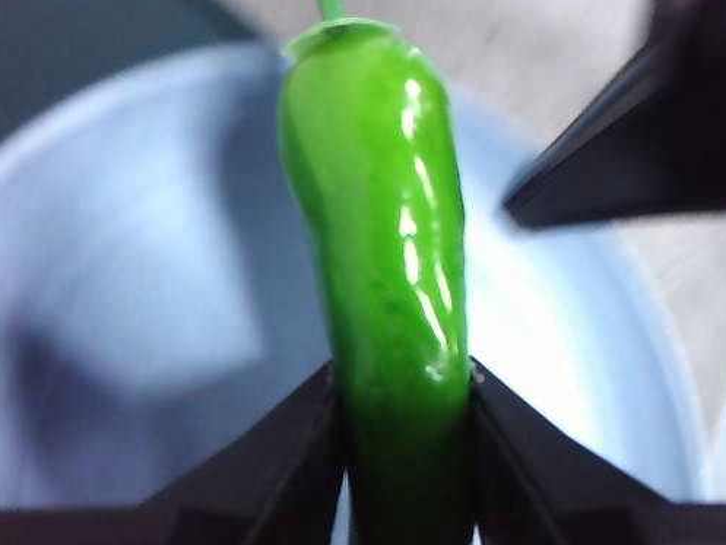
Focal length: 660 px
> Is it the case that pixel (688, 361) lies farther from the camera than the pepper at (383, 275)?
yes
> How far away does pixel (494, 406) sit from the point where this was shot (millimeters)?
106 millimeters
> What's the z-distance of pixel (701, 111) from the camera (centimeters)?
15.7 centimeters
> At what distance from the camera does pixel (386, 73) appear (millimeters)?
110 millimeters
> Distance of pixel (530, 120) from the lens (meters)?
0.423 meters
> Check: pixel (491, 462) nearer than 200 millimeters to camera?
yes
